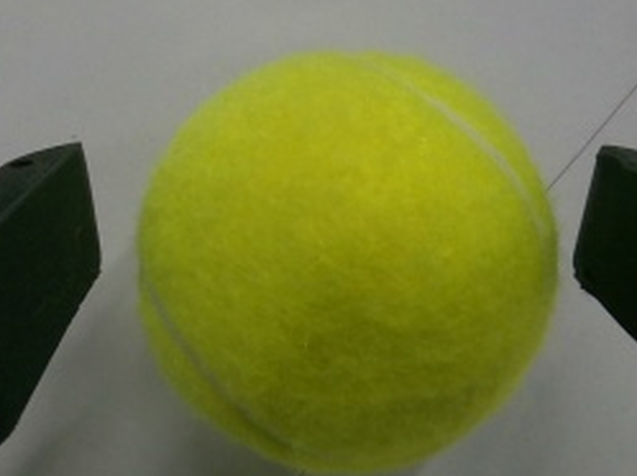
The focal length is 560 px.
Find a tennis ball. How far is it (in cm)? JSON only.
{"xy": [349, 252], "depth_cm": 7.1}
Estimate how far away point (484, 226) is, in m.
0.075
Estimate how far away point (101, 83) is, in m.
0.128
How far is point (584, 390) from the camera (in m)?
0.125
